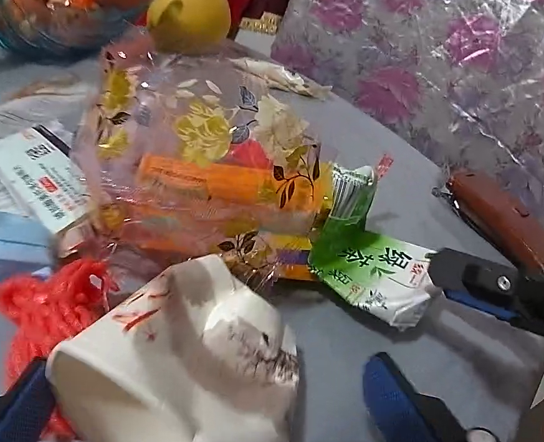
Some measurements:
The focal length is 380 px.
Give me the depth of the yellow fruit at (x=188, y=9). No need to be exact. Answer in a sentence.

It's about 485 millimetres away.

How far back from the lens is pixel (x=179, y=137)? No need to be exact. Tell me briefly.

About 151 millimetres from the camera.

If I'm looking through this camera, how far away is the carton at (x=372, y=277)? No need to be exact. Tell me briefly.

Looks like 205 millimetres.

How far into the scene is the white box at (x=42, y=177), counting from the camera? No need to be exact. Answer in a sentence.

The white box at (x=42, y=177) sits about 184 millimetres away.

Pick the farther one: pixel (x=401, y=391) or pixel (x=292, y=141). Answer in a sentence.

It would be pixel (x=292, y=141).

Depth reading at pixel (x=67, y=409)? No need to be exact. Answer in a sentence.

It's about 92 millimetres away.

Could you estimate how far pixel (x=207, y=30) is from the camera? No need to be exact. Tell me briefly.

Somewhere near 516 millimetres.

